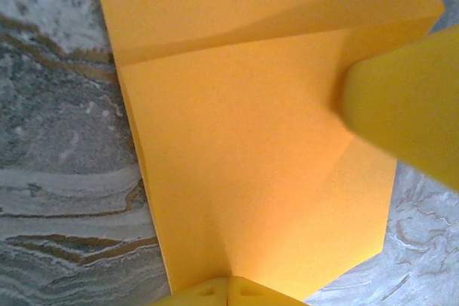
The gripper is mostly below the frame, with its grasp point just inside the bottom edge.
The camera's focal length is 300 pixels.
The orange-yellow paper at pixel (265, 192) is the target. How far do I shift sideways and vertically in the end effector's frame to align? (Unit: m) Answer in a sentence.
Move 0.011 m right and 0.033 m up.
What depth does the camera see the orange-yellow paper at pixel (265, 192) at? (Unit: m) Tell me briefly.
Approximately 0.084 m.
